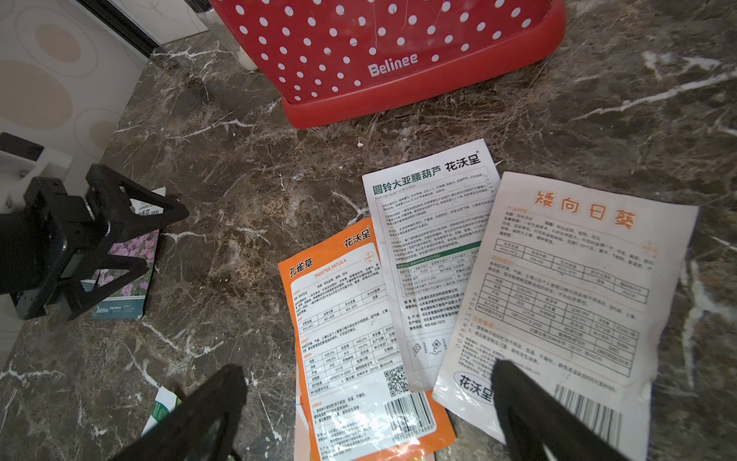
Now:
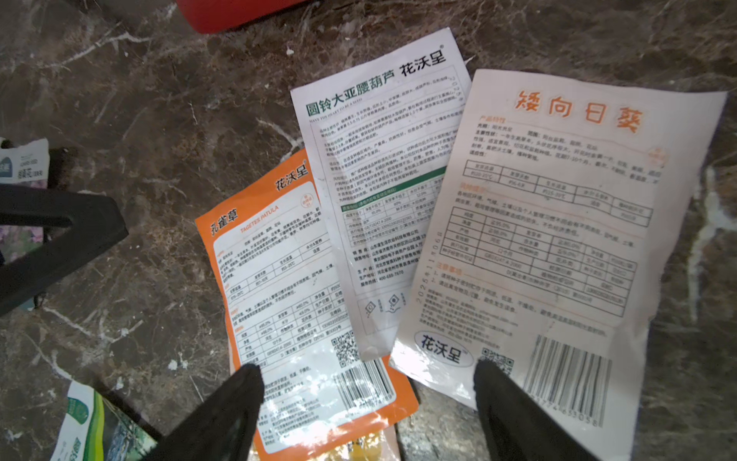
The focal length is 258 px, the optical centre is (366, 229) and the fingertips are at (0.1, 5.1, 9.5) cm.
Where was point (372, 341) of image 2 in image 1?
[418, 376]
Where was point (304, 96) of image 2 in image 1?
[372, 179]
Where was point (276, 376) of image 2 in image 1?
[336, 399]
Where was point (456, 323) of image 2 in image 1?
[488, 367]
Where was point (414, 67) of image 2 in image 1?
[456, 165]
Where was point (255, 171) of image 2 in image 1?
[327, 230]
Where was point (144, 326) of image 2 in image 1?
[224, 346]
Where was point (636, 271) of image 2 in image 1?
[638, 339]
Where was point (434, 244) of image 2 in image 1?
[471, 302]
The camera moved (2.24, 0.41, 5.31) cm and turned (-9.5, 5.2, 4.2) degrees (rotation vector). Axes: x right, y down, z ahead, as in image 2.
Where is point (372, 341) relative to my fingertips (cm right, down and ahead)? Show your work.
Same point in image 1: (418, 376)
Lens distortion: small
With the camera's turn undone = (418, 376) rotated by (9.5, -5.2, -4.2) degrees = (399, 319)
Parallax in x = 399 - 372 = 27 px
Pixels from centre = 399 - 366 = 33 px
Depth = (focal length * move right - pixels from centre * move ahead) / parallax = (258 * 2.24 - 33 * 5.31) / 27 = (577.92 - 175.23) / 27 = 402.69 / 27 = 14.9 cm
Right of the camera ≈ 0.3 cm
Down from the camera ≈ 6.1 cm
From the fingertips = (right, down, depth) - fingertips = (0.3, 6.1, 14.9) - (0.1, 5.1, 9.5) = (0.2, 1.0, 5.4) cm
Between the fingers? no
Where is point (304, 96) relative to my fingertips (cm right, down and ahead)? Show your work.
Same point in image 1: (372, 179)
Lens distortion: small
With the camera's turn undone = (372, 179) rotated by (9.5, -5.2, -4.2) degrees = (343, 133)
Parallax in x = 343 - 304 = 39 px
Pixels from centre = 343 - 366 = -23 px
Depth = (focal length * move right - pixels from centre * move ahead) / parallax = (258 * 2.24 - (-23) * 5.31) / 39 = (577.92 - (-122.13)) / 39 = 700.05 / 39 = 17.9 cm
Right of the camera ≈ -4.3 cm
Down from the camera ≈ -8.6 cm
From the fingertips = (right, down, depth) - fingertips = (-4.3, -8.6, 17.9) - (0.1, 5.1, 9.5) = (-4.4, -13.7, 8.4) cm
Between the fingers? no
